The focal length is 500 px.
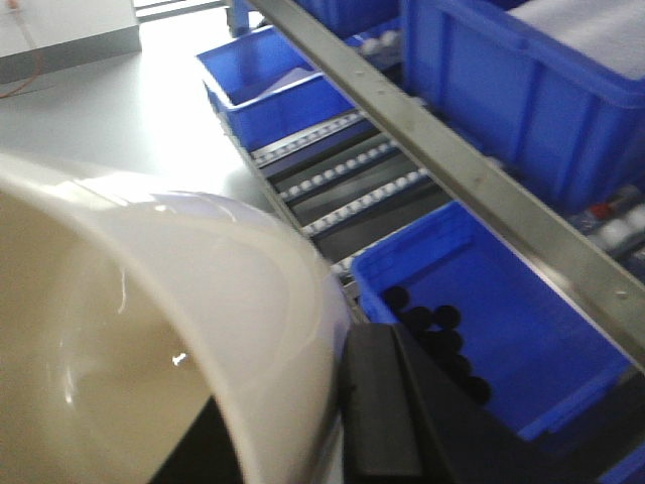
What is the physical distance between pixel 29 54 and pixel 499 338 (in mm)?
1944

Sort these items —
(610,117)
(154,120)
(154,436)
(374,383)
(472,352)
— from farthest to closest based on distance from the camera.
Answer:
(154,120) → (472,352) → (610,117) → (154,436) → (374,383)

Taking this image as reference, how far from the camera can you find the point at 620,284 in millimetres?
438

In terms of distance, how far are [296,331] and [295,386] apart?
0.011 m

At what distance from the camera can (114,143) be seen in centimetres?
164.0

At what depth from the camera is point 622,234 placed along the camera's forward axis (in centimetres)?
52.6

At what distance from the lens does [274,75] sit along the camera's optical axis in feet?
4.630

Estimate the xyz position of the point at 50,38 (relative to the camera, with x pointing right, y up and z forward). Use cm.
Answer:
(-105.3, 72.4, 192.9)

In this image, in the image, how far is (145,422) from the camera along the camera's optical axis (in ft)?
0.555

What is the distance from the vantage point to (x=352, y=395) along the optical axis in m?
0.091

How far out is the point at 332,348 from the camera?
10.2 centimetres

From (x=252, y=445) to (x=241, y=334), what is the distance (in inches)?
0.66

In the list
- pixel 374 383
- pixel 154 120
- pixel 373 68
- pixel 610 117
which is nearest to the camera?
pixel 374 383

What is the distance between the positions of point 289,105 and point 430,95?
0.697 metres

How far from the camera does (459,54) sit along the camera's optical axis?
0.592m

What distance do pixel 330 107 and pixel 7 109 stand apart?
1.206 meters

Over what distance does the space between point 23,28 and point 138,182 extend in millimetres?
2190

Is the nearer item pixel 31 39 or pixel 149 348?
pixel 149 348

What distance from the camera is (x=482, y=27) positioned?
511 millimetres

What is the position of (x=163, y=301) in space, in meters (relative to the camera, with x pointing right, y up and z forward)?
(-0.023, -0.011, 0.071)

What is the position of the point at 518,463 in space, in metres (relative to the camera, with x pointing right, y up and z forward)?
(0.027, -0.033, 0.069)

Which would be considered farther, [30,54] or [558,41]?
[30,54]

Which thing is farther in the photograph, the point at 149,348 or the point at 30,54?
the point at 30,54
